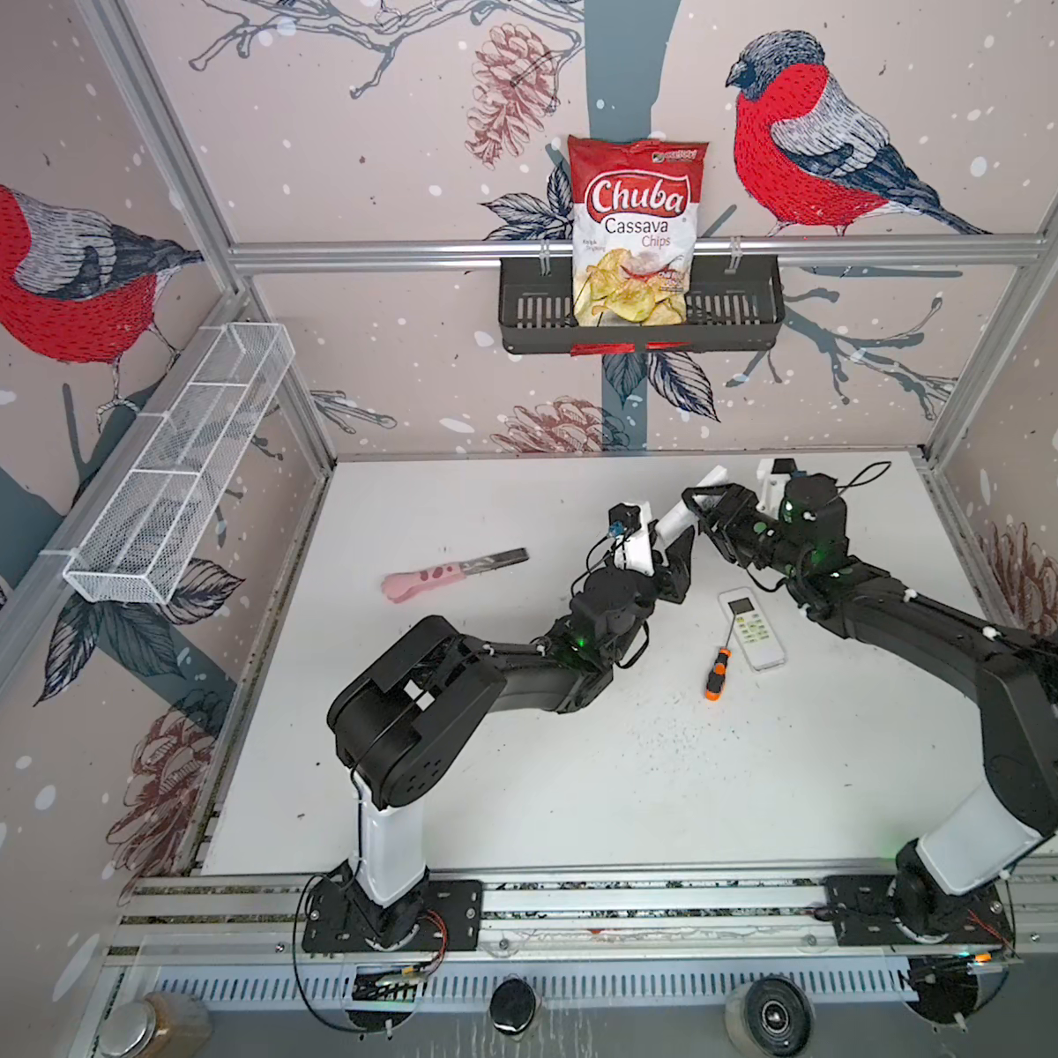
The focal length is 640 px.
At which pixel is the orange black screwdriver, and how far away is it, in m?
(714, 684), 0.917 m
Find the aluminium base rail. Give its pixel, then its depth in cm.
(748, 918), 75.7 cm
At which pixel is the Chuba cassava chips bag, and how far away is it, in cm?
(637, 203), 84.1 cm
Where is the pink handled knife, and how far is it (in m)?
(410, 583), 1.023 m
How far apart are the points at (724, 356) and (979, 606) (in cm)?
58.7
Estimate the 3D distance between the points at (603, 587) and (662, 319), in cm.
41.7
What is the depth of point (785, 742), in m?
0.89
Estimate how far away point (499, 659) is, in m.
0.57
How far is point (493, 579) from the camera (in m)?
1.06
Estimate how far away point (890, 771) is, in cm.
86.9
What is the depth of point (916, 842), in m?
0.66
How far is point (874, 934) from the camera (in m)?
0.73
